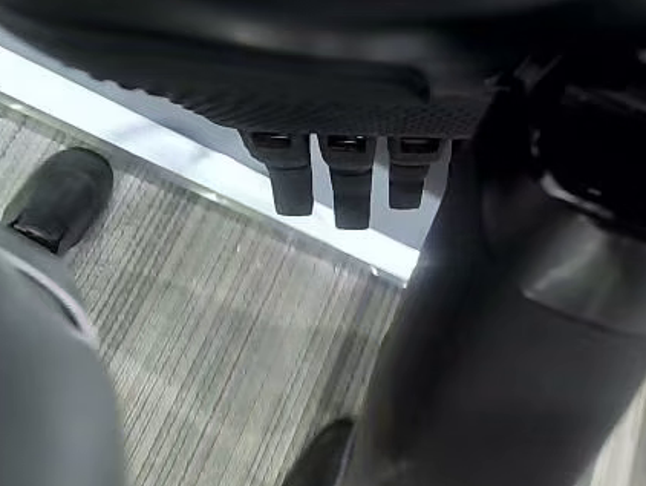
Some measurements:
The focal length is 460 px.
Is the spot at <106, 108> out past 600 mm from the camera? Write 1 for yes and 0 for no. 0
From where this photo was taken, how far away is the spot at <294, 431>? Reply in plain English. Maybe 637 mm.
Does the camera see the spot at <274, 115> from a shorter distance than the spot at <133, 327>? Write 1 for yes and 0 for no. 1
